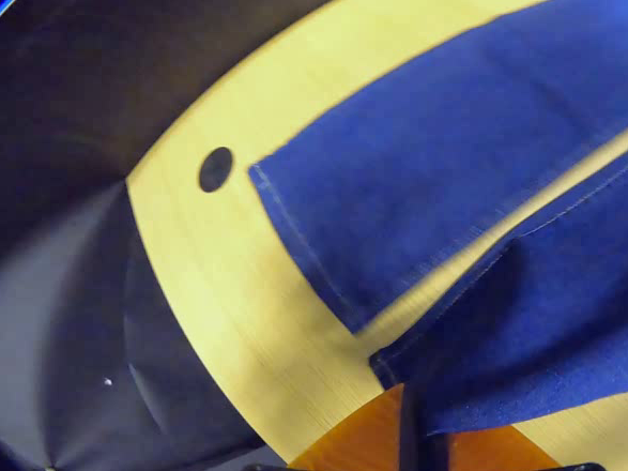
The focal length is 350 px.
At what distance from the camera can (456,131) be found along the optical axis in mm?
231

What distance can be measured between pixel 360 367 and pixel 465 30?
34.4cm

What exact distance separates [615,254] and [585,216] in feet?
0.120

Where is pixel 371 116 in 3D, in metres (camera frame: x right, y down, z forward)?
(0.042, -0.111, 0.264)

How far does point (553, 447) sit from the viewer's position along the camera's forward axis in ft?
0.503

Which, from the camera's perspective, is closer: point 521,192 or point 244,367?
point 521,192

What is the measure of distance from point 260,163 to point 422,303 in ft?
0.636

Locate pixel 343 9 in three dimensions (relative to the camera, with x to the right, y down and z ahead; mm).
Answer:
(8, -286, 309)

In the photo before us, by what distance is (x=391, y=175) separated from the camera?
0.812 feet

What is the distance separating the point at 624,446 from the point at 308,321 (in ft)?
0.889

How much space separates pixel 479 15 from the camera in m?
0.239

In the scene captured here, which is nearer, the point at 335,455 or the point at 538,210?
the point at 335,455

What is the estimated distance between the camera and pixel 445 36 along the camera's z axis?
250 millimetres

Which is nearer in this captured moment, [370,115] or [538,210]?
[538,210]

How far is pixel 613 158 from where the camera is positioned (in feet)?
0.553

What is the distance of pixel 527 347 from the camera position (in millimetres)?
169

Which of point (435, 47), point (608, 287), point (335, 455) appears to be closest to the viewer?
point (335, 455)

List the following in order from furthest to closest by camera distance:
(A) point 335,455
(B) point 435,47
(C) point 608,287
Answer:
(B) point 435,47
(C) point 608,287
(A) point 335,455

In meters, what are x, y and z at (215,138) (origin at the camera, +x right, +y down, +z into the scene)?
(-0.109, -0.110, 0.337)

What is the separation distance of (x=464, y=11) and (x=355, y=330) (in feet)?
1.137

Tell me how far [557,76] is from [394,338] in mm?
274

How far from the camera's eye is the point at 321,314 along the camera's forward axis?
25.3 cm

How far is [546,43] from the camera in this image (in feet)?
0.686
